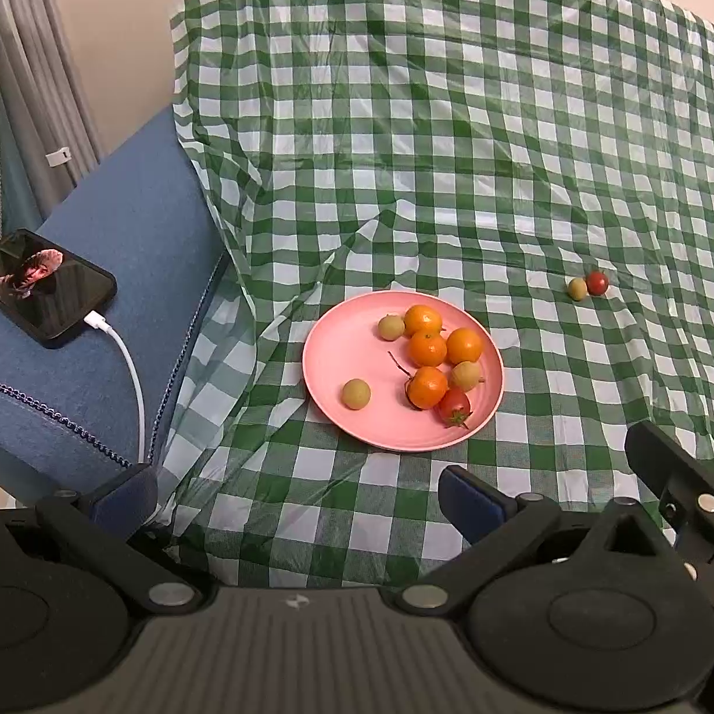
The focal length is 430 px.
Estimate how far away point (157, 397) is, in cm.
36.5
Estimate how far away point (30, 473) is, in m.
0.246
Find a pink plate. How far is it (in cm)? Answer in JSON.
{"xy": [342, 349], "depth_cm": 44.0}
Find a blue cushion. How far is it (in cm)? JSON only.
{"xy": [136, 218], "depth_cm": 38.8}
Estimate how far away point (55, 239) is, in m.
0.359
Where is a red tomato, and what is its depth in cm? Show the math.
Position in the image: (452, 409)
Edges: (445, 423), (467, 395)
Span in pixels = sqrt((467 - 445)^2 + (423 - 395)^2) = 36 px
Real span: about 3.2 cm
Distance = focal length * real span / span in pixels = 430 * 3.2 / 36 = 38.2 cm
